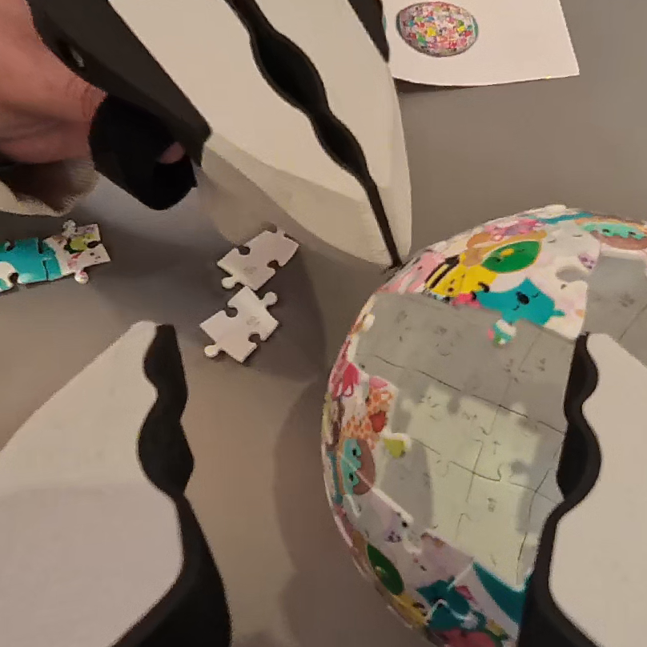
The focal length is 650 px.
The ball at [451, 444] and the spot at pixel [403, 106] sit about 255 mm from each other.
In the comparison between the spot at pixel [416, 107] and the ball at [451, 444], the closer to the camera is the ball at [451, 444].
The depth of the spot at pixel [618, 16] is 354 mm.
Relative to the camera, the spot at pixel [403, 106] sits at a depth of 346 mm.
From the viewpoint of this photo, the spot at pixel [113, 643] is 65 mm away.
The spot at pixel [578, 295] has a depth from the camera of 132 mm.
